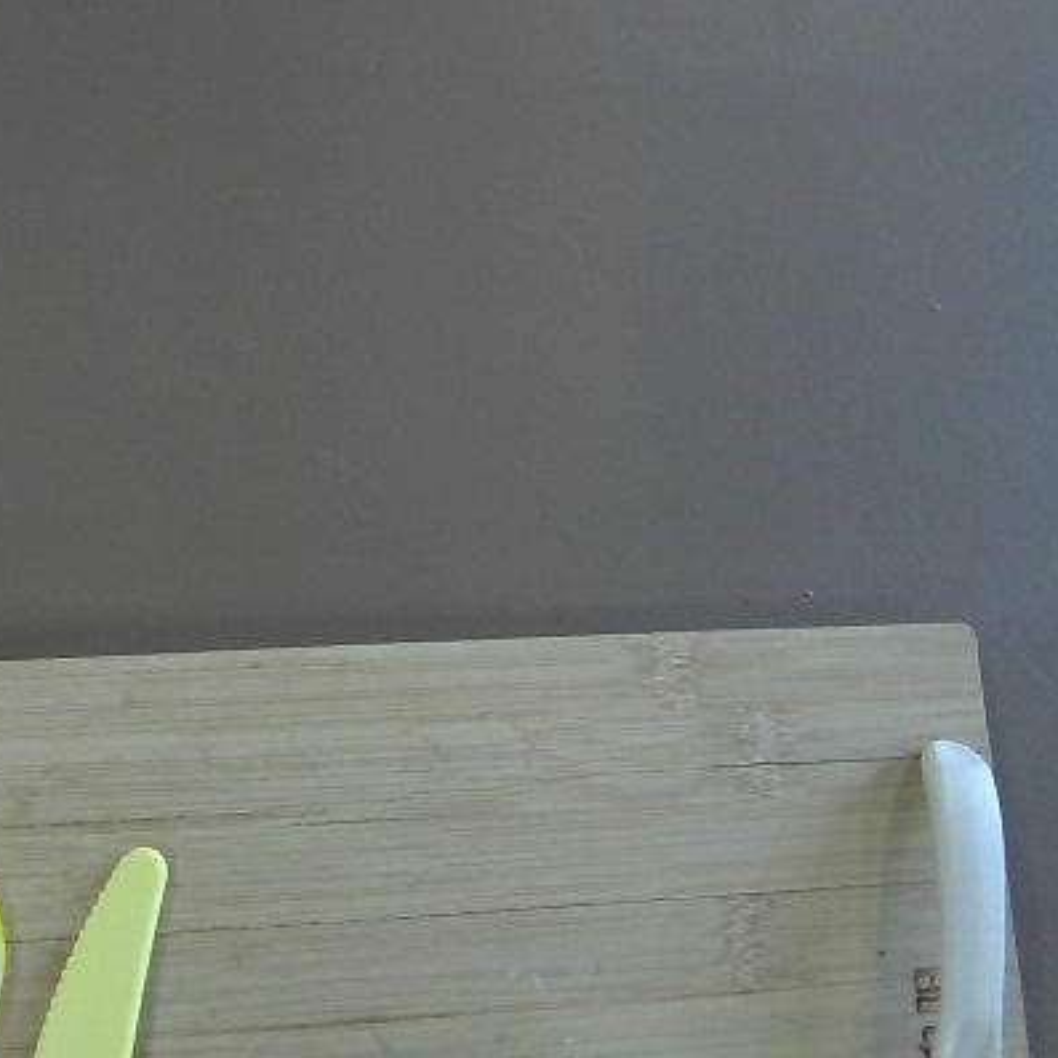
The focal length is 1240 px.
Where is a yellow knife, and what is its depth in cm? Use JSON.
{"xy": [99, 992], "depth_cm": 27.8}
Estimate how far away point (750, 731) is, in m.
0.313
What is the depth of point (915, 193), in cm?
36.9
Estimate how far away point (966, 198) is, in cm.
37.1
